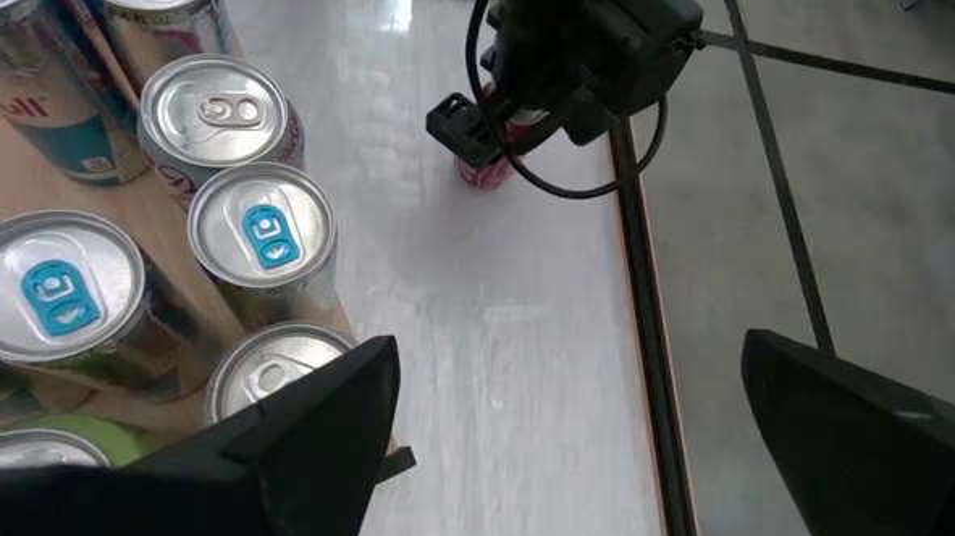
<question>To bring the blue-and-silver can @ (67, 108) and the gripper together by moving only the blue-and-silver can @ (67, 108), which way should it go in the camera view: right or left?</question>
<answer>right</answer>
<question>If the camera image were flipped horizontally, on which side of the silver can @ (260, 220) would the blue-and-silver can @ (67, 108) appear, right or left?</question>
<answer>right</answer>
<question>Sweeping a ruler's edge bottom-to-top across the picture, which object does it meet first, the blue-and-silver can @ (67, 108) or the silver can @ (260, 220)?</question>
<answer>the silver can</answer>
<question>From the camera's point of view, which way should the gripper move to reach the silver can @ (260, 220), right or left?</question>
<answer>left</answer>
